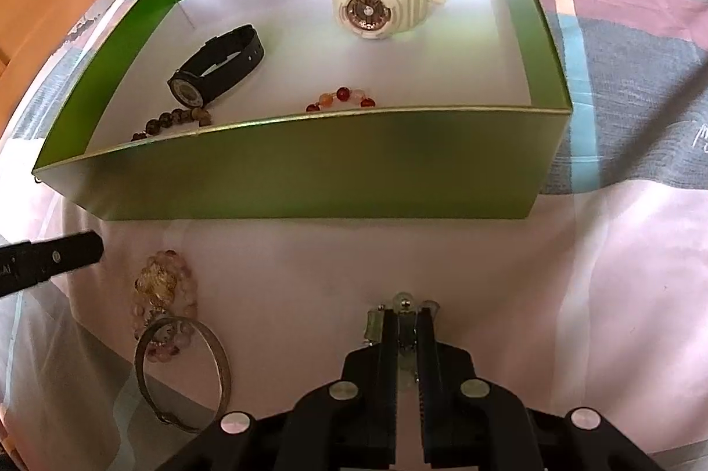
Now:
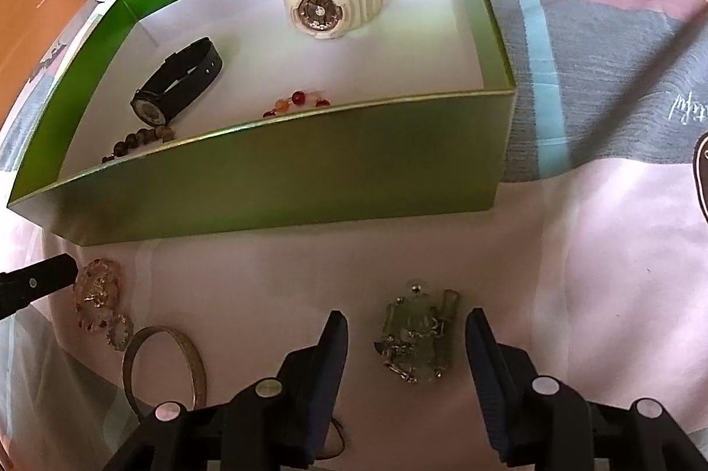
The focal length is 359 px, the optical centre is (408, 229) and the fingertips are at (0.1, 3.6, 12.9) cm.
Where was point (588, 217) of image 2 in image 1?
[615, 234]
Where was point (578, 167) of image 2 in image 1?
[608, 186]
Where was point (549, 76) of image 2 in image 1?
[584, 96]
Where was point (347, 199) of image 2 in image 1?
[389, 197]
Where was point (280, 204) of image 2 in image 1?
[320, 196]
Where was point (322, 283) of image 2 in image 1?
[357, 278]
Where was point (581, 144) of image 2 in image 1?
[611, 163]
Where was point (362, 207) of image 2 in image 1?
[402, 207]
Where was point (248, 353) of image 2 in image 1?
[277, 344]
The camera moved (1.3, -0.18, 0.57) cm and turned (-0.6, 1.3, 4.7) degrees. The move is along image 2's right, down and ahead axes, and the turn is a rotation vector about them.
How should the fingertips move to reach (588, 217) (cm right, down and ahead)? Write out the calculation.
Same point in image 1: (615, 234)
Lens distortion: too large to triangulate
Depth by eye ~ 13.7 cm
Right of the camera ~ 7.5 cm
Down from the camera ~ -0.5 cm
Offset = (right, down, depth) - fingertips = (7.5, -0.5, 13.7) - (0.1, 3.6, 12.9) = (7.4, -4.1, 0.8) cm
Between the fingers? no
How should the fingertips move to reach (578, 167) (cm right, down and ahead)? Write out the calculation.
Same point in image 1: (608, 186)
Lens distortion: too large to triangulate
Depth by eye ~ 14.4 cm
Right of the camera ~ 7.5 cm
Down from the camera ~ -2.7 cm
Offset = (right, down, depth) - fingertips = (7.5, -2.7, 14.4) - (0.1, 3.6, 12.9) = (7.4, -6.3, 1.5) cm
Between the fingers? no
